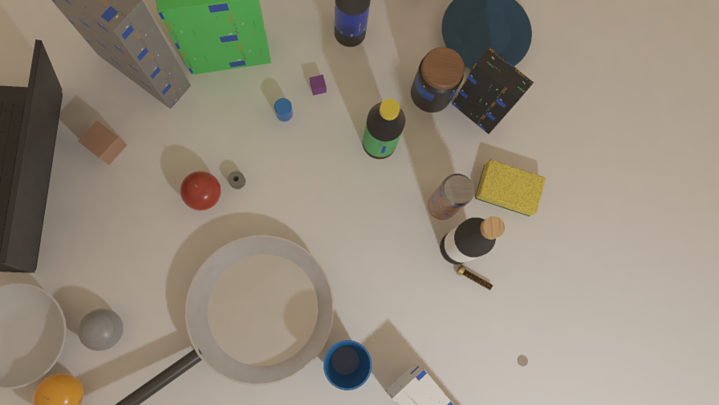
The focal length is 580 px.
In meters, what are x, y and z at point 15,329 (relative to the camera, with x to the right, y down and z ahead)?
(-0.563, 0.208, 0.947)

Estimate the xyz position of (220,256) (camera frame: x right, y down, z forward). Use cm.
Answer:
(-23.1, 9.0, 96.1)

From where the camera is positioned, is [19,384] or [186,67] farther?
[186,67]

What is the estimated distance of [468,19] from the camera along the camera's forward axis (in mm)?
1107

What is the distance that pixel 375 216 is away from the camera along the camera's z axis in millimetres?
1024

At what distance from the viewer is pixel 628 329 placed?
3.316 feet

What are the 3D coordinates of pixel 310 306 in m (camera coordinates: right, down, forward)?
(-0.082, 0.177, 0.982)

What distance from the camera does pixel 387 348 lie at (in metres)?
0.980

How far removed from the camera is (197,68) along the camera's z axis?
103.6 cm

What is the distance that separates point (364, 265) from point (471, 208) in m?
0.218

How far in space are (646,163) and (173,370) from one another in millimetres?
905

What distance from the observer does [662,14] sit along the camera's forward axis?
1139 millimetres

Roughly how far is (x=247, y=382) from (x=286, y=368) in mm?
66

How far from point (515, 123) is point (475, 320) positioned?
0.369 m

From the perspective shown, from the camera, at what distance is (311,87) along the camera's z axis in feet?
3.440

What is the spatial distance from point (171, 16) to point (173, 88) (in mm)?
169

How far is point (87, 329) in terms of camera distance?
35.24 inches

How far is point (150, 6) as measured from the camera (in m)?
1.078

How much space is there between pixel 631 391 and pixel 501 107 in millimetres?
534

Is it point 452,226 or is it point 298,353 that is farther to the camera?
point 452,226

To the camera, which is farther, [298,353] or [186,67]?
[186,67]
